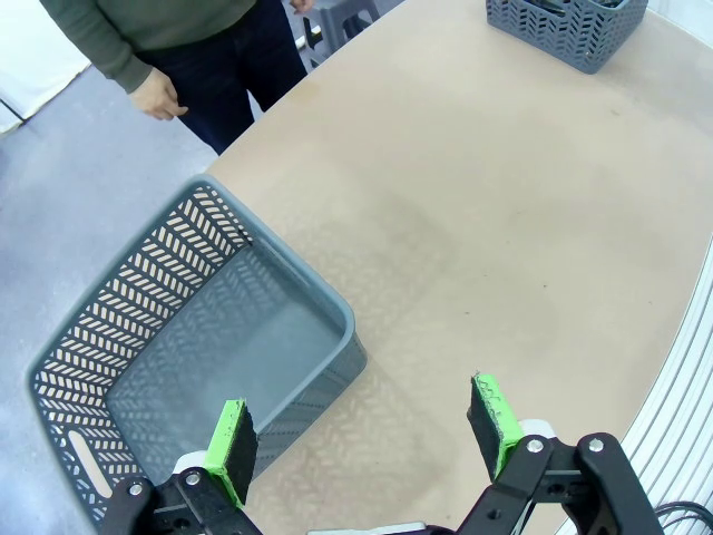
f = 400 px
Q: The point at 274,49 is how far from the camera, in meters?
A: 0.867 meters
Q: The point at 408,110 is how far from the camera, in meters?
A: 0.497 meters
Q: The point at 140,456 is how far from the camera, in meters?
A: 0.396 meters
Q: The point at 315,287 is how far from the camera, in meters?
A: 0.295 meters
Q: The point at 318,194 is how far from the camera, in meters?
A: 0.474 meters
